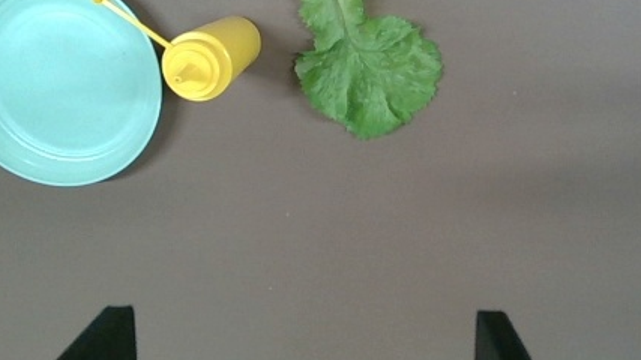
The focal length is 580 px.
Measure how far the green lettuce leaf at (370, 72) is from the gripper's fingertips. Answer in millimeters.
368 millimeters.
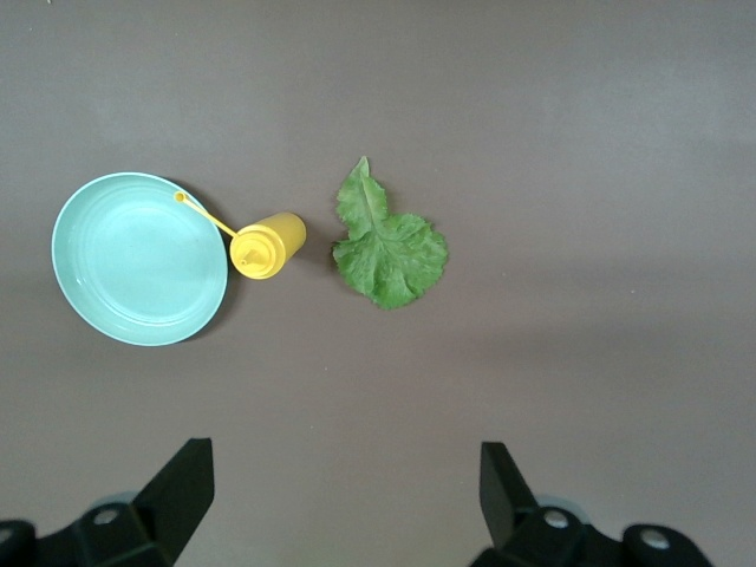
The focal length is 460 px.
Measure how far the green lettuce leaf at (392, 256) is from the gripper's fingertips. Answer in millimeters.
370 millimeters.
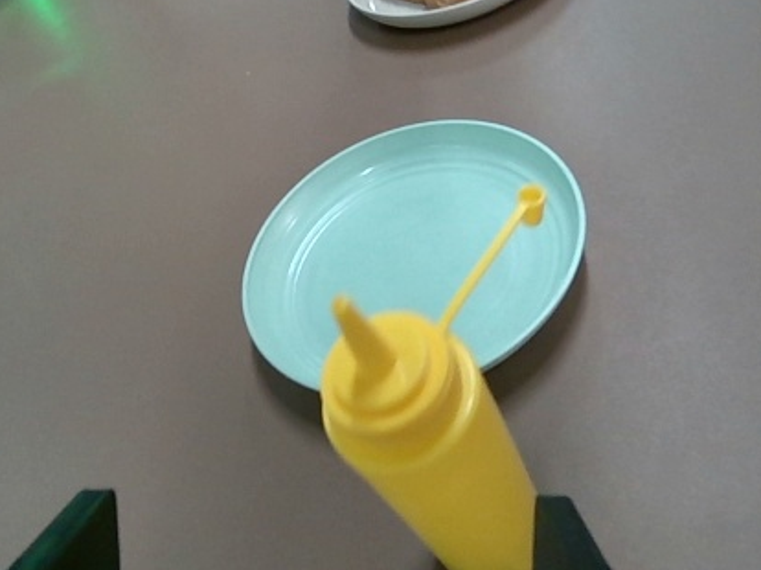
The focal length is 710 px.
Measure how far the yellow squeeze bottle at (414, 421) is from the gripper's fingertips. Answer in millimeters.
32 millimeters.
